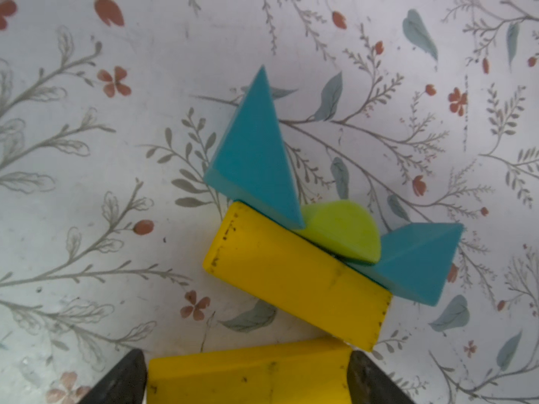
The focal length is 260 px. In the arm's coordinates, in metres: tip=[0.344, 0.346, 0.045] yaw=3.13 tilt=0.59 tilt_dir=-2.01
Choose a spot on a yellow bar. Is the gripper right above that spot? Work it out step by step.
Yellow bar: pixel (247, 393)
Spot straight below the gripper: (241, 356)
Gap right in the image ~ 0.002 m
Gap up in the image ~ -0.013 m
Image right, in the arm's axes = (cos(yaw), sin(yaw)) = (cos(3.13), sin(3.13)) = (-1.000, 0.012)
Image up, in the arm's axes = (-sin(yaw), cos(yaw)) = (-0.012, -1.000)
Move = gap right * image right + gap up * image up = 0.002 * (-1.000, 0.012) + (-0.013) * (-0.012, -1.000) = (-0.002, 0.013) m
Goal = tip + move = (0.344, 0.346) + (-0.002, 0.013) = (0.342, 0.359) m
Length of the move = sqrt((-0.002)**2 + 0.013**2) = 0.013 m
Lined up (within 0.02 m)? 0.013 < 0.02, so yes
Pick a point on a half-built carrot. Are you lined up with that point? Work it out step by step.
Half-built carrot: pixel (295, 274)
Spot straight below the gripper: (241, 356)
Gap right in the image ~ 0.024 m
Gap up in the image ~ 0.031 m
Image right, in the arm's axes = (cos(yaw), sin(yaw)) = (cos(3.13), sin(3.13)) = (-1.000, 0.012)
Image up, in the arm's axes = (-sin(yaw), cos(yaw)) = (-0.012, -1.000)
Move = gap right * image right + gap up * image up = 0.024 * (-1.000, 0.012) + 0.031 * (-0.012, -1.000) = (-0.024, -0.031) m
Goal = tip + move = (0.344, 0.346) + (-0.024, -0.031) = (0.320, 0.315) m
Length of the move = sqrt((-0.024)**2 + (-0.031)**2) = 0.039 m
Lined up (within 0.02 m)? 0.039 >= 0.02, so no
